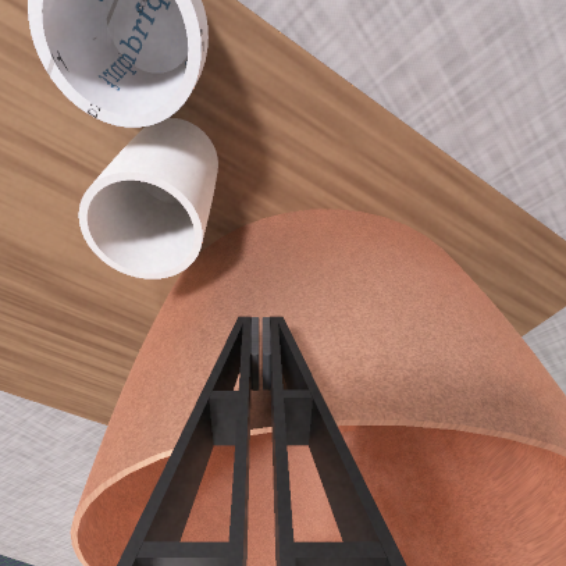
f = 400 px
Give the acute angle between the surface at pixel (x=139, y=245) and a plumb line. About 0°
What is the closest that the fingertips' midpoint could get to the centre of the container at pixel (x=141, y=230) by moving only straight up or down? About 0.043 meters
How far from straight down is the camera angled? About 38°
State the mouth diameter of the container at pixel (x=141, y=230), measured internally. About 0.037 meters
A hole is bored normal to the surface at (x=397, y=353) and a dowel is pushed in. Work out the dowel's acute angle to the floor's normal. About 89°
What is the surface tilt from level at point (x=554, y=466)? About 88°
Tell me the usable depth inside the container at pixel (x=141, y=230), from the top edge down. About 0.054 meters
